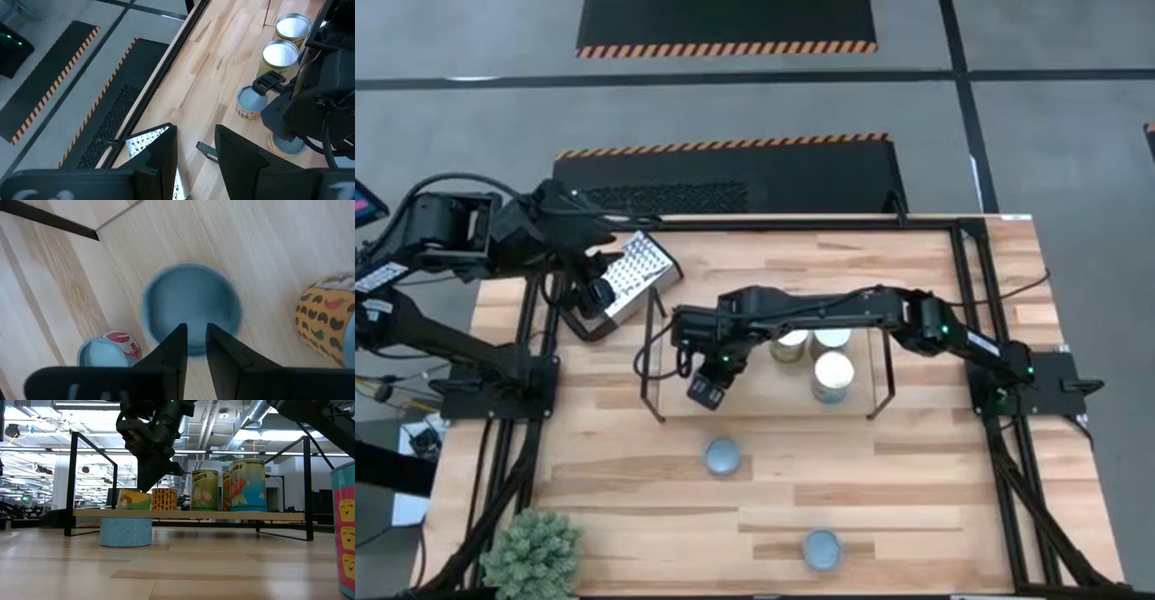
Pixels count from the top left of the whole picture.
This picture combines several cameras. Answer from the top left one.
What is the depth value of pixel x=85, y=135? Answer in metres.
1.56 metres
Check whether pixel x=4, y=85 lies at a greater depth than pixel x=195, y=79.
Yes
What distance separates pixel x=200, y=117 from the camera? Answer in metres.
0.50 metres
